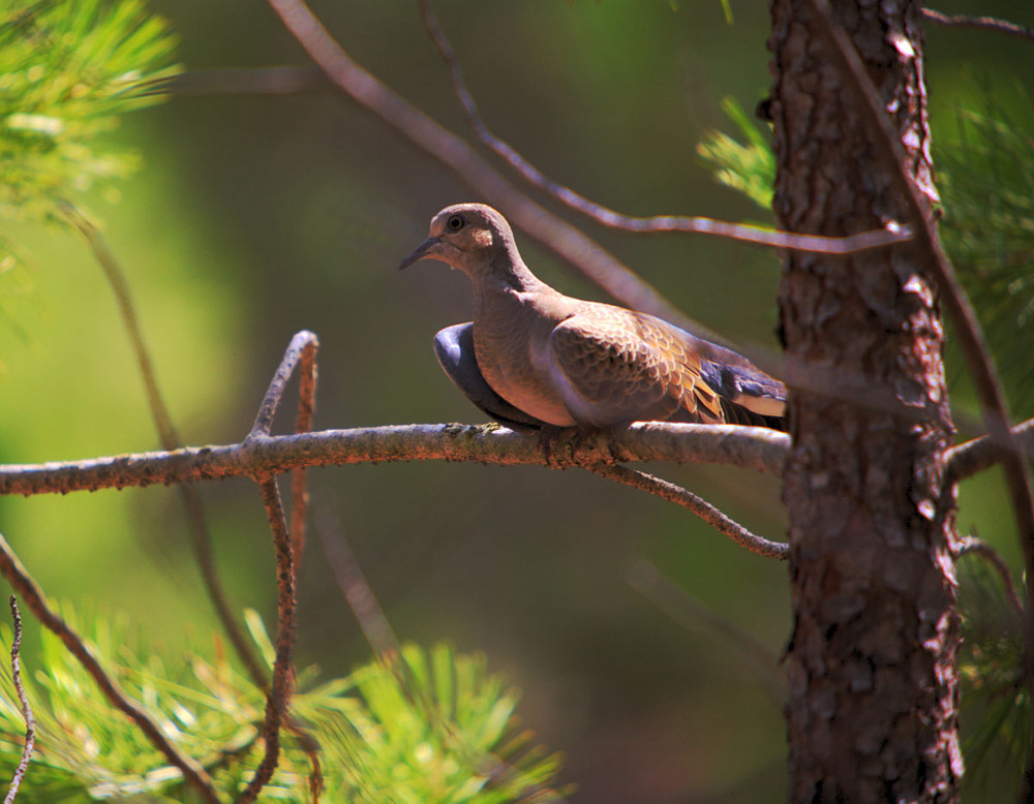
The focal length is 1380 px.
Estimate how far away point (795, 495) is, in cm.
51.1
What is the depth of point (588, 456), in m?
0.671
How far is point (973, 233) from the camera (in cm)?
72.9
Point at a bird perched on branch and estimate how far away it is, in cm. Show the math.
Pixel: (576, 346)
Opposite edges: (399, 266), (781, 427)
Apparent span = sqrt((781 - 399)**2 + (427 - 266)**2) = 415 px
Physical span ~ 24.0 cm
Depth = focal length * physical span / apparent span = 1380 * 24.0 / 415 = 79.8 cm
